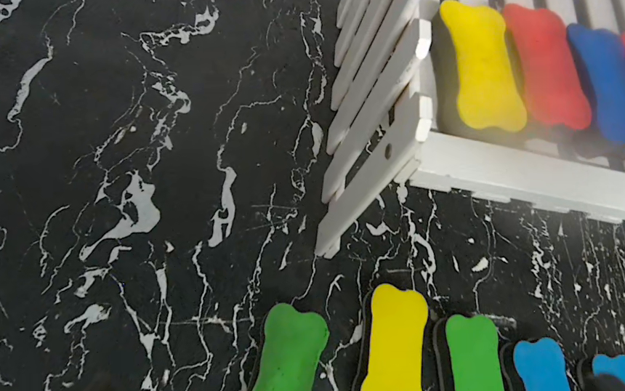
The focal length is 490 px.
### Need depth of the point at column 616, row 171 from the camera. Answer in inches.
Estimated at 9.8 in.

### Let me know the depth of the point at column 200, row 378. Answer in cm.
The depth is 30.2 cm.

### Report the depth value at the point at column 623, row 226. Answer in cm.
About 39.8 cm.

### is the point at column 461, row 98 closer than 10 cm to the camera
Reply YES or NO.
NO

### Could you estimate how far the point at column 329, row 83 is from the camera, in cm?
Around 38.7 cm.

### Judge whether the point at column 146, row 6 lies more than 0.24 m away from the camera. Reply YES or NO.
YES

